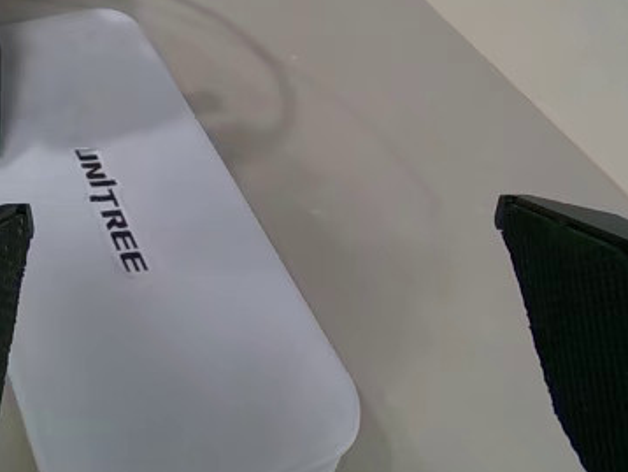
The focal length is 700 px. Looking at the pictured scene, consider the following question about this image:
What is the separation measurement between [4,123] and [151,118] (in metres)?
0.052

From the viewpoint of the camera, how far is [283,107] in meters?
0.289

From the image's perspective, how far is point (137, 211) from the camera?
218 millimetres

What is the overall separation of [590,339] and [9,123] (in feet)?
0.677

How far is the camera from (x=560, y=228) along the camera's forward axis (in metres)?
0.091

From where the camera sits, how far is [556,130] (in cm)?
33.4

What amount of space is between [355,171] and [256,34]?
0.091m

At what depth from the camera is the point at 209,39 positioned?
30.8cm

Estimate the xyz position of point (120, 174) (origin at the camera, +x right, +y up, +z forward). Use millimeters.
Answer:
(-65, 20, 226)

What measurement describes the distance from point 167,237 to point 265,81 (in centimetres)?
11.0

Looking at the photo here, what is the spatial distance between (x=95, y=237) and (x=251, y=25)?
0.156 metres

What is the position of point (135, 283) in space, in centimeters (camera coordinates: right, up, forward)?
(-5.3, -1.4, 20.3)

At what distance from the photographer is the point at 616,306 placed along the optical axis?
0.261 ft

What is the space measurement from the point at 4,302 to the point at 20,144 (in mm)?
155

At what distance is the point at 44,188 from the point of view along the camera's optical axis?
0.217 meters

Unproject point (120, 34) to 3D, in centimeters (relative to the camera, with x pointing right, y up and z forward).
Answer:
(-7.8, 8.2, 26.8)

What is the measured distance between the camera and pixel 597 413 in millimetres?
84

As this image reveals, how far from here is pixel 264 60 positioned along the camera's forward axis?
0.307m
